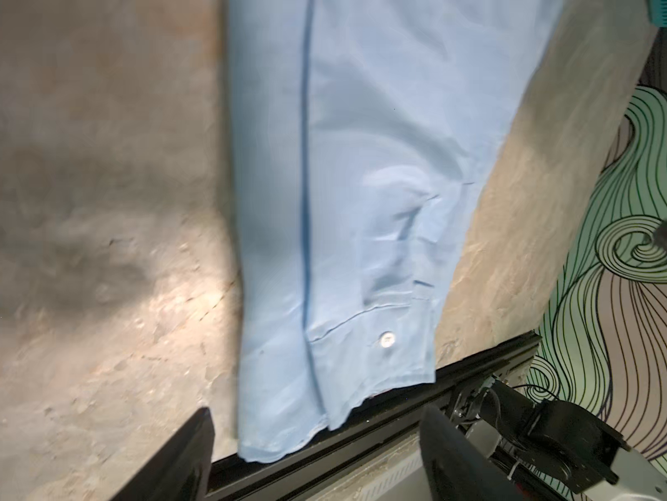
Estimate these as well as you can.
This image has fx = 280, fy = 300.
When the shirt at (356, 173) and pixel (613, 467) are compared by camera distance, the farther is pixel (613, 467).
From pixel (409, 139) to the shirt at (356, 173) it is 41 mm.
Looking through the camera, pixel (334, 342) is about 171 mm away.
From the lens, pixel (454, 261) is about 230 mm away.
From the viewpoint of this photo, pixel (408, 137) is 158 mm away.
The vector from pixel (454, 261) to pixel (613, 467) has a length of 330 mm.
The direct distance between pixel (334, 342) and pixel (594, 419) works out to 415 mm.
